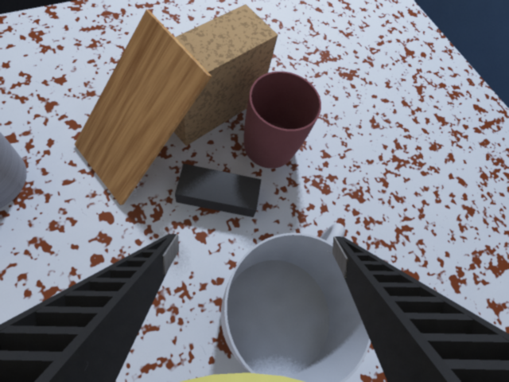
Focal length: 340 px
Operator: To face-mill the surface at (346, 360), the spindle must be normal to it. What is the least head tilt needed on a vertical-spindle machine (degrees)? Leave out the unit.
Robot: 89
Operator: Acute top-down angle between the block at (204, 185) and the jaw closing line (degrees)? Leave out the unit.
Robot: 8
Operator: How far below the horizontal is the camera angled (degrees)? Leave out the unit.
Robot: 65
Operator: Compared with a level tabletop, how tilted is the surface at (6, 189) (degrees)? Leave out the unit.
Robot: 87
